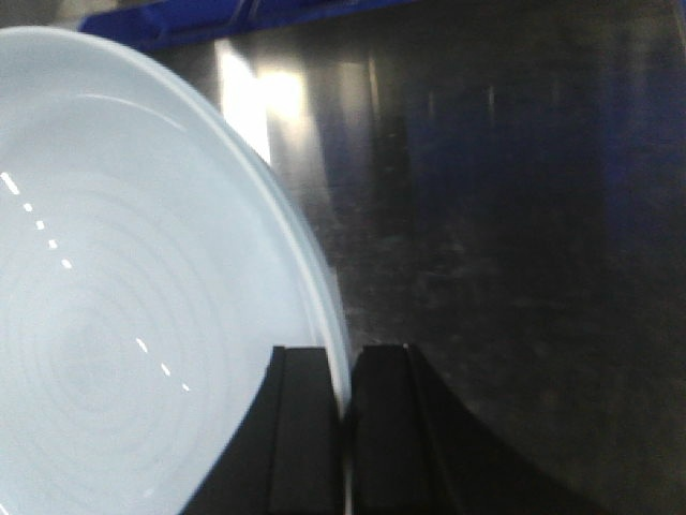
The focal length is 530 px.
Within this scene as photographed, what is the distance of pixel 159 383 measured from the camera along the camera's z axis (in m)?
0.177

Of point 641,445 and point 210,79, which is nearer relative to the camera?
point 641,445

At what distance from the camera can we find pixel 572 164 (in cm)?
31.6

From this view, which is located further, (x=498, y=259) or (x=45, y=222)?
(x=498, y=259)

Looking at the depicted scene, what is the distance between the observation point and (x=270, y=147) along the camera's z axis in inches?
16.32

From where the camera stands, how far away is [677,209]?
0.916 ft

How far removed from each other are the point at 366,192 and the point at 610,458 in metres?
0.203

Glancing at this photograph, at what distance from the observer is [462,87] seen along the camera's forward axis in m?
0.387

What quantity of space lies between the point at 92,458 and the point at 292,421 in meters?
0.134

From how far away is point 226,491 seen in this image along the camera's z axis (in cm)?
7.0

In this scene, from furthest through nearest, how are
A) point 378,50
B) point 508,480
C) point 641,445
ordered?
point 378,50 > point 641,445 > point 508,480

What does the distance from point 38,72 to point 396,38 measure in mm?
347

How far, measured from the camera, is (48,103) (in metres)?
0.170

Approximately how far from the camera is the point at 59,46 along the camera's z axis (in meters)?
0.134

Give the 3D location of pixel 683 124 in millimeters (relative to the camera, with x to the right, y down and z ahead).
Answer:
(197, -67, 309)

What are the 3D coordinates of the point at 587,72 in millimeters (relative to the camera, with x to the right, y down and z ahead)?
(165, -113, 358)

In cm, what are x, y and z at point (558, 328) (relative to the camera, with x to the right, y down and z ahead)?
(10.6, 4.3, 26.0)

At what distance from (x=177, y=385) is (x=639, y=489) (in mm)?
184

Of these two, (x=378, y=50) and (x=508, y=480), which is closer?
(x=508, y=480)

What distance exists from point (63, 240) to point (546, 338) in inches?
8.44

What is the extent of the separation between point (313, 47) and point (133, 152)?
0.341 meters

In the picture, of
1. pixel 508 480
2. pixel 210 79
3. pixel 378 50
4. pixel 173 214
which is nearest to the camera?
pixel 508 480

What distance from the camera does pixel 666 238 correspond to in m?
0.272
